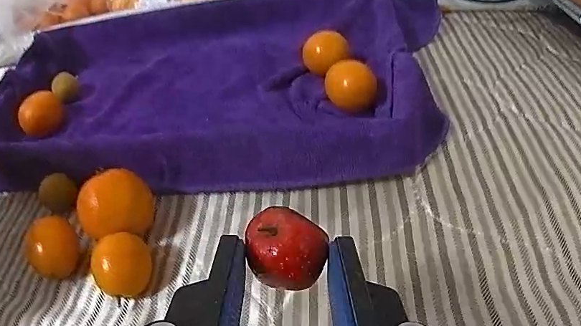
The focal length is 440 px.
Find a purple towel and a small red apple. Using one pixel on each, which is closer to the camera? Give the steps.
Purple towel: at (199, 97), depth ≈ 32.9 cm
Small red apple: at (287, 249), depth ≈ 11.1 cm
Depths: 11.1 < 32.9
Closer: small red apple
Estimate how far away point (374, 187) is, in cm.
24.1
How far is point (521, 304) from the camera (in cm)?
16.7
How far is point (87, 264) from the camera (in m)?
0.225
